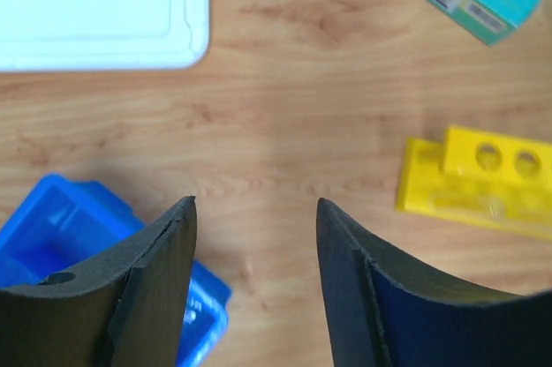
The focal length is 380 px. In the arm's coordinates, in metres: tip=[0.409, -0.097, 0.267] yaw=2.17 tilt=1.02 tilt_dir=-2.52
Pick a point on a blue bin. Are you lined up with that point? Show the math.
Blue bin: pixel (71, 220)
Spot straight below the gripper: (265, 206)
Gap right in the picture ~ -0.203 m
Gap up in the picture ~ -0.017 m
Picture right, in the arm's axes = (cos(yaw), sin(yaw)) = (cos(2.17), sin(2.17)) = (-0.564, 0.826)
Picture up, in the arm's axes = (-sin(yaw), cos(yaw)) = (-0.826, -0.564)
Move = gap right * picture right + gap up * picture up = -0.203 * (-0.564, 0.826) + (-0.017) * (-0.826, -0.564) = (0.129, -0.158) m
Goal = tip + move = (0.409, -0.097) + (0.129, -0.158) = (0.538, -0.255) m
Length of the move = sqrt(0.129**2 + (-0.158)**2) = 0.204 m
Lined up (within 0.02 m)? 0.204 >= 0.02, so no
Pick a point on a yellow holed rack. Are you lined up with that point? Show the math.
Yellow holed rack: pixel (540, 190)
Spot straight below the gripper: (265, 206)
Gap right in the picture ~ 0.223 m
Gap up in the picture ~ 0.015 m
Picture right, in the arm's axes = (cos(yaw), sin(yaw)) = (cos(2.17), sin(2.17)) = (-0.564, 0.826)
Picture up, in the arm's axes = (-sin(yaw), cos(yaw)) = (-0.826, -0.564)
Move = gap right * picture right + gap up * picture up = 0.223 * (-0.564, 0.826) + 0.015 * (-0.826, -0.564) = (-0.138, 0.176) m
Goal = tip + move = (0.409, -0.097) + (-0.138, 0.176) = (0.271, 0.079) m
Length of the move = sqrt((-0.138)**2 + 0.176**2) = 0.224 m
Lined up (within 0.02 m)? 0.224 >= 0.02, so no
